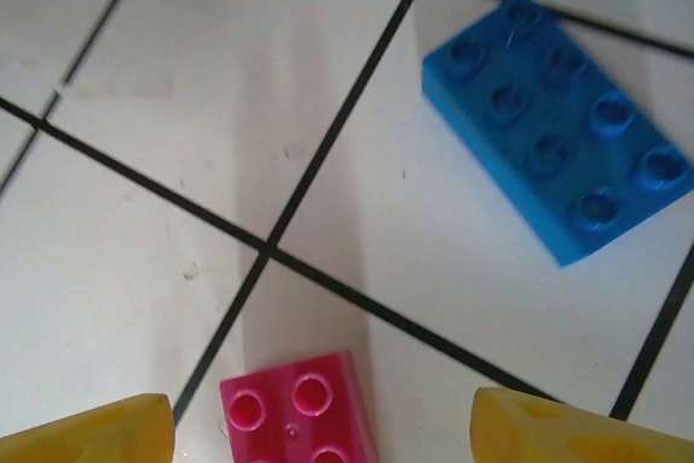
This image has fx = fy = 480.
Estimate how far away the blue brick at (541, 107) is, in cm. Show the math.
Physical size ≈ 6.3 cm
Opposite edges: (474, 23), (635, 225)
Apparent size = √((635 - 474)² + (225 - 23)²) = 258 px
Distance from the camera = focal length × physical size / apparent size = 480 × 6.3 / 258 = 11.7 cm
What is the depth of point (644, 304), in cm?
11.8
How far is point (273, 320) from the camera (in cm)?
13.8
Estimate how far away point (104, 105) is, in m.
0.166
